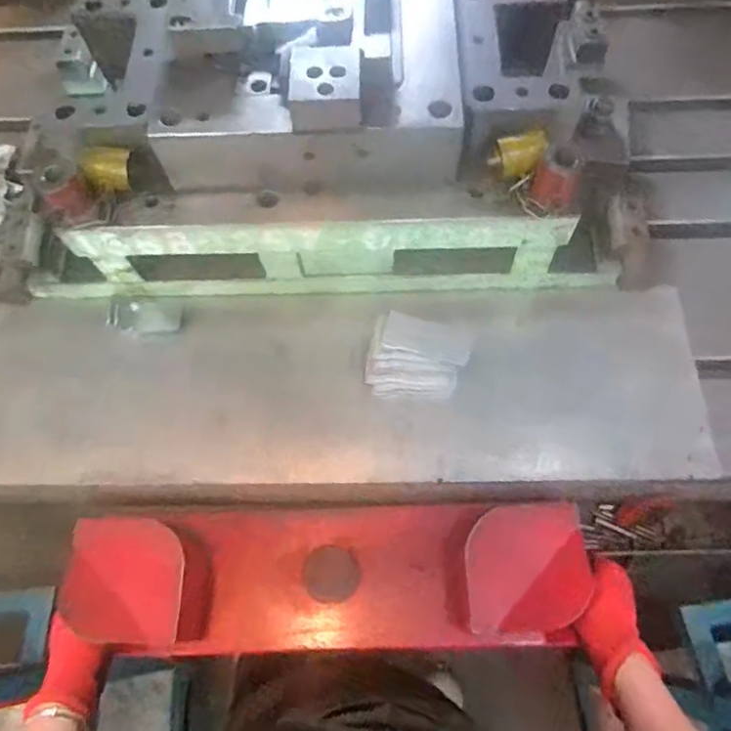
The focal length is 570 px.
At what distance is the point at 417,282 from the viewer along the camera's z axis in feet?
2.143

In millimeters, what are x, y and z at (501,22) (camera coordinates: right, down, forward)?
(139, -347, 578)

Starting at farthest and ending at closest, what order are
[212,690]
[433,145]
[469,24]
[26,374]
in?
[212,690] > [26,374] > [469,24] > [433,145]

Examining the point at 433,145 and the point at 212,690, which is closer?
the point at 433,145

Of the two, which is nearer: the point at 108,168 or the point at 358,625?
the point at 108,168

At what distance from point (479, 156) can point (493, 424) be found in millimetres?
269

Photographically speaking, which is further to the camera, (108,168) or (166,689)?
(166,689)

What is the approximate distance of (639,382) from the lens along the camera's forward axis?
0.601m

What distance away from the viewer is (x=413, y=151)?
0.526 metres

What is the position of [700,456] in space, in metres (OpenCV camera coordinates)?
(0.339, 0.093, 0.569)

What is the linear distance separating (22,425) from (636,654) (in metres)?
0.646

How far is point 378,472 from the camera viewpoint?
577 mm

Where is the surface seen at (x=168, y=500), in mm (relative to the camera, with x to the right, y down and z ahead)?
(-202, 140, 584)

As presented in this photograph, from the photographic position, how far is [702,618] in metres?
0.727

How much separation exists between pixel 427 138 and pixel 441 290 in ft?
0.619

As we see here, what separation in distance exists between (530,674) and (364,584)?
898 mm

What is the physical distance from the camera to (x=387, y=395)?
1.968ft

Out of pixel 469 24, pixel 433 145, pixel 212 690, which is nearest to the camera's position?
pixel 433 145

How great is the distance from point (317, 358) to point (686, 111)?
0.596 m

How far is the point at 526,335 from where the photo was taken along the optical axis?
25.38 inches

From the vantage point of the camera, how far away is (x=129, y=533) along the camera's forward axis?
22.94 inches

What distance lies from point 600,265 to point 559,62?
0.979 ft

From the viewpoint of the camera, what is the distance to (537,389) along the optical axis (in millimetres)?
619
